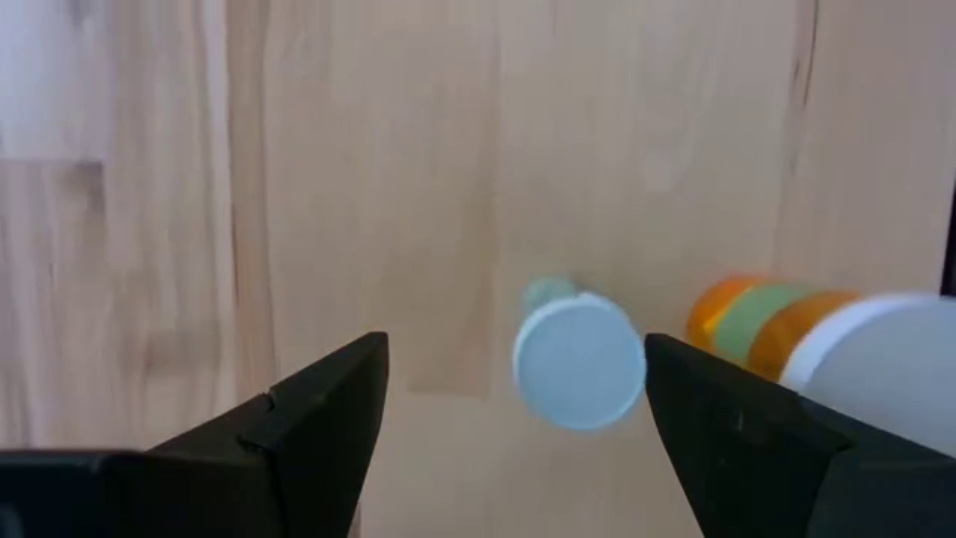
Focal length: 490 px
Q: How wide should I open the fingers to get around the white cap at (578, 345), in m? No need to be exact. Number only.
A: 0.03
